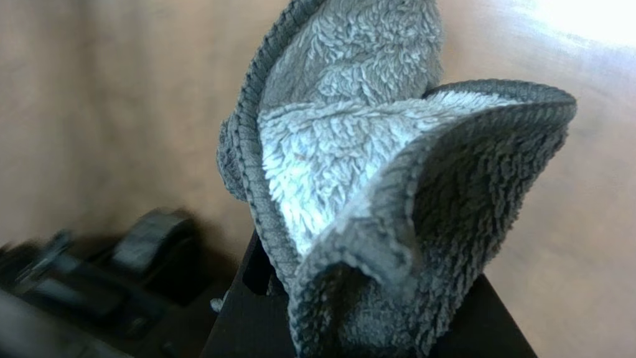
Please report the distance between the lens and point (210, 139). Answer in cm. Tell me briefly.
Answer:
The z-distance from the camera to point (210, 139) is 56.6 centimetres.
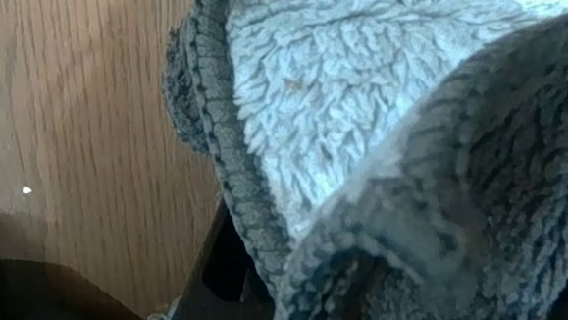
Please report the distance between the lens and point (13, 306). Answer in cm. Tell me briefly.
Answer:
The z-distance from the camera to point (13, 306) is 59.6 centimetres.
